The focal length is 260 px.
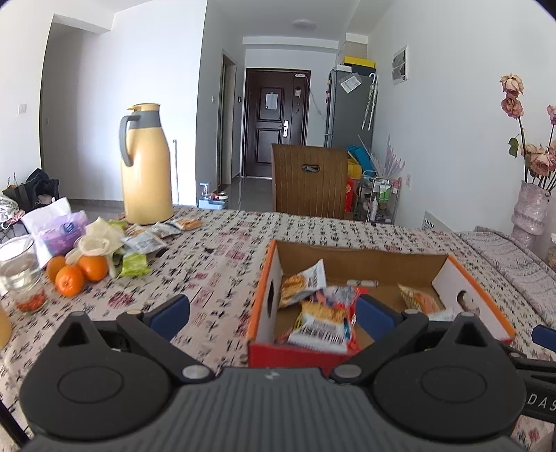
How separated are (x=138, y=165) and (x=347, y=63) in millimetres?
3091

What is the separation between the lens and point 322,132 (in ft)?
14.611

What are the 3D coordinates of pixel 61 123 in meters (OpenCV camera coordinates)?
(-2.986, -1.541, 2.510)

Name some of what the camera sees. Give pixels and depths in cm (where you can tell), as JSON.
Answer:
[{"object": "grey handle", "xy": [123, 140], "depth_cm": 50.2}, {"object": "patterned tablecloth", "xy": [222, 257], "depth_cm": 49.1}, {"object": "clear glass", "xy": [21, 275]}]

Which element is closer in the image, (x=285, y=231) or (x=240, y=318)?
(x=240, y=318)

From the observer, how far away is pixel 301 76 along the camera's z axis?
4100 millimetres

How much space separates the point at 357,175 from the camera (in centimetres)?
257.5

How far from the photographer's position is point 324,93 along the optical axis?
4163 mm

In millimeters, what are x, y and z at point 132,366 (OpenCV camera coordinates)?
(-37, 35, 55)

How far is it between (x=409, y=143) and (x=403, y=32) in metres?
1.116

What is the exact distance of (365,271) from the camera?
1.386 ft

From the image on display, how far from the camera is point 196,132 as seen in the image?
2.576 m

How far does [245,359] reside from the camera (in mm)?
273

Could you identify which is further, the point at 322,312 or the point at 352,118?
the point at 352,118

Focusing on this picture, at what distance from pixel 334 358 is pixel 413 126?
204.5cm

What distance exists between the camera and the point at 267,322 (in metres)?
0.283

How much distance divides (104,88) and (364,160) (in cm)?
322.5

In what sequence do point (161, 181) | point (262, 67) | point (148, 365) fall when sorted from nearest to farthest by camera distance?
point (148, 365), point (161, 181), point (262, 67)
